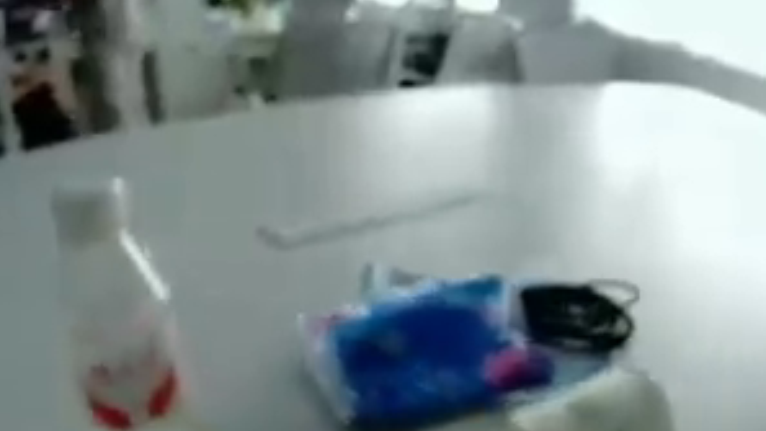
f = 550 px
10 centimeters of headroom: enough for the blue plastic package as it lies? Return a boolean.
true
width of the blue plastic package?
8.3 centimeters
